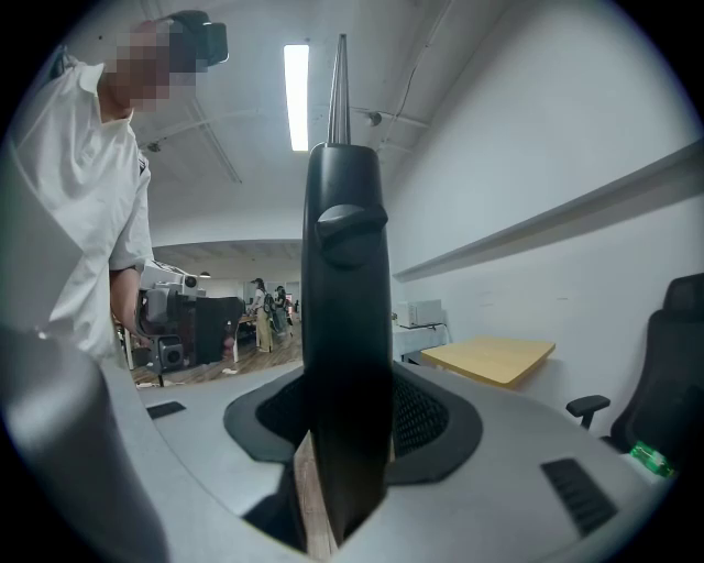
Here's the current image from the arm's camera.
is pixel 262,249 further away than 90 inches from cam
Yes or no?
yes
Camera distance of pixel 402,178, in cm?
241.6 centimetres
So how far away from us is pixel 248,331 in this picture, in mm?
4170 millimetres
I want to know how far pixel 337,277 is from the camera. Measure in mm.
79 millimetres
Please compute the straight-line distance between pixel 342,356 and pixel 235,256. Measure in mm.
6733 millimetres
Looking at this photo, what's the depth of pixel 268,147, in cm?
209.8 centimetres
